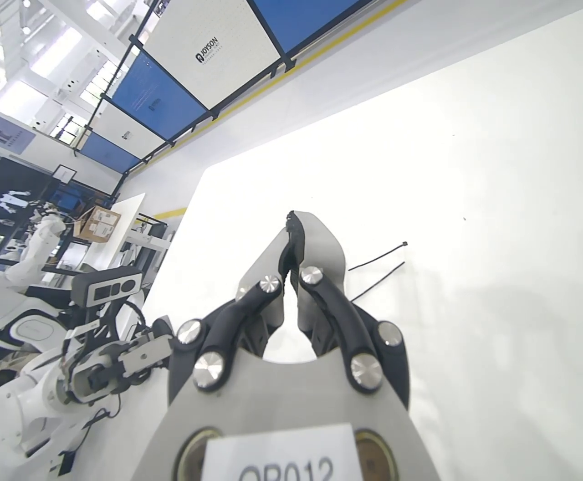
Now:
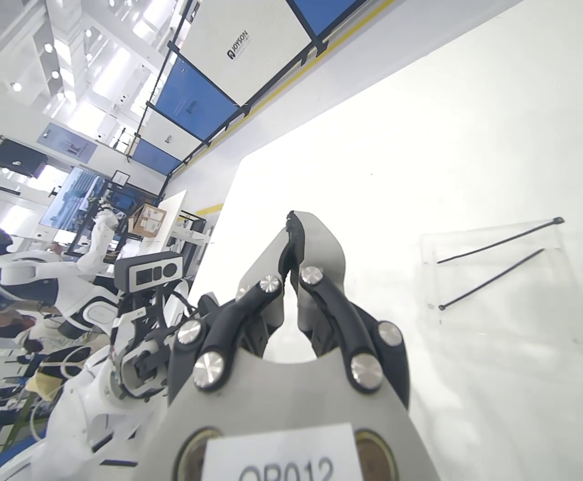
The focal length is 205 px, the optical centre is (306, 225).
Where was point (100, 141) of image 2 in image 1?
[39, 130]
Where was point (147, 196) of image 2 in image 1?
[98, 196]
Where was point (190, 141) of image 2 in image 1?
[152, 139]
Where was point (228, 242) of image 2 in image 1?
[190, 250]
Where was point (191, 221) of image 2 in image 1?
[150, 225]
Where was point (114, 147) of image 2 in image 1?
[57, 138]
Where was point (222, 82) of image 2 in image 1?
[189, 83]
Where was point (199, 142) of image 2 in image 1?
[162, 141]
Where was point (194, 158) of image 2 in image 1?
[155, 157]
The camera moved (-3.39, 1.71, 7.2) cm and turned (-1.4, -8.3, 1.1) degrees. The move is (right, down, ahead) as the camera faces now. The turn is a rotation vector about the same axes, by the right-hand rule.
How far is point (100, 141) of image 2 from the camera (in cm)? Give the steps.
Same point in image 1: (39, 130)
Lens distortion: small
Corrected for the turn = (39, 130) rotated by (1.4, 8.3, -1.1) degrees = (103, 143)
Shift in x = 103 - 100 = 3 px, too small to triangulate
Depth ~ 380.6 cm
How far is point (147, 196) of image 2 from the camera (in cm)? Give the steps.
Same point in image 1: (98, 196)
Lens distortion: small
Corrected for the turn = (98, 196) rotated by (1.4, 8.3, -1.1) degrees = (150, 198)
Shift in x = 150 - 147 = 3 px, too small to triangulate
Depth ~ 405.4 cm
